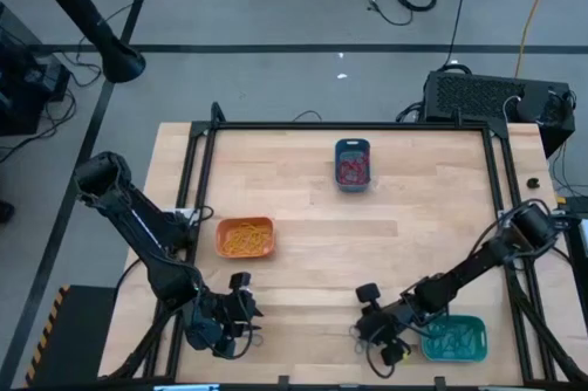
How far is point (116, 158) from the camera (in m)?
0.703
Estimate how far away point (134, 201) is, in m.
0.785
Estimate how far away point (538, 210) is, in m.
0.671
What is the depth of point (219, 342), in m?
0.779
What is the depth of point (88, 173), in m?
0.682
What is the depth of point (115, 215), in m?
0.661
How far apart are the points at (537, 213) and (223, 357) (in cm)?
67.0
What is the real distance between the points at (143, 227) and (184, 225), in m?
0.250
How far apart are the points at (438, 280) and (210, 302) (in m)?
0.467
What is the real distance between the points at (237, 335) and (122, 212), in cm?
34.8
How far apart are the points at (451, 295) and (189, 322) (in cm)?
49.9
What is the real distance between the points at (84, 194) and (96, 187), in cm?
3.5
